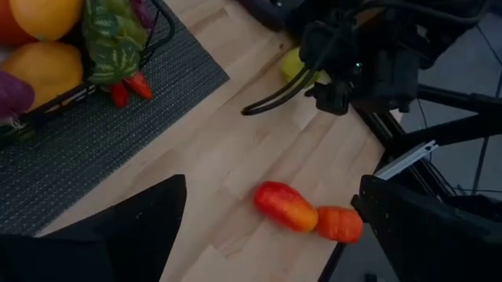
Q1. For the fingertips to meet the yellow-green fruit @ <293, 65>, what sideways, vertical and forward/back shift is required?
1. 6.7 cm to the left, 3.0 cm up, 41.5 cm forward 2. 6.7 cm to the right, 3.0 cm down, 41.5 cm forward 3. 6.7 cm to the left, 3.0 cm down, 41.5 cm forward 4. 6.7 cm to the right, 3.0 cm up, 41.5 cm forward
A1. 4

